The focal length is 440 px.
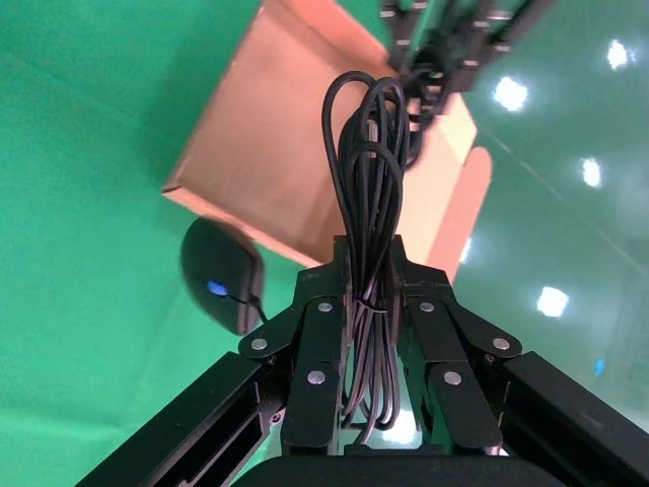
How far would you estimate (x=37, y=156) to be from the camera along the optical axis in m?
0.35

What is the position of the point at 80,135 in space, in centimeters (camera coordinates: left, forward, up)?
(19.7, 36.5, 8.7)

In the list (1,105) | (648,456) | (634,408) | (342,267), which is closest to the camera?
(648,456)

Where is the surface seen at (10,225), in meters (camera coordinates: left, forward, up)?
(0.239, 0.345, 0.014)

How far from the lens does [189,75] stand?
0.41 metres

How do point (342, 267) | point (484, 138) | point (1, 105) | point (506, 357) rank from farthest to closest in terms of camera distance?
1. point (484, 138)
2. point (1, 105)
3. point (342, 267)
4. point (506, 357)

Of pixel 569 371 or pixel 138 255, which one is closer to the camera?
pixel 138 255

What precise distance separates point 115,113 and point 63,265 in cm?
13.2

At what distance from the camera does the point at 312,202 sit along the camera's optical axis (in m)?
0.48

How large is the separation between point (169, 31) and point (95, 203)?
0.16m

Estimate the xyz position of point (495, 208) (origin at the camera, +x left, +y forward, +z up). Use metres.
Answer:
(-0.250, 0.637, 0.051)

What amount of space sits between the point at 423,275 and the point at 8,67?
36.6cm

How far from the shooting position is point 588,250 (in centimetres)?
78.0

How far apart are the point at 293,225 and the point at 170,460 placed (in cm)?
39.9

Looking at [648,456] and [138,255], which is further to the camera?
[138,255]

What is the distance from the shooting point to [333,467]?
0.204 ft

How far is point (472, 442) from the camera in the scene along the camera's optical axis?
71mm

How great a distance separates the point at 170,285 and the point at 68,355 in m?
0.10

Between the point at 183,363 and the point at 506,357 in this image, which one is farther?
the point at 183,363

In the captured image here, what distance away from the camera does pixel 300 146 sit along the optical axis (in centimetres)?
46.5

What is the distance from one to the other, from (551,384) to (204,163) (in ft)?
1.24

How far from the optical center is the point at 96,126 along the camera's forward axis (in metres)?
0.37

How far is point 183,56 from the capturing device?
1.315 ft
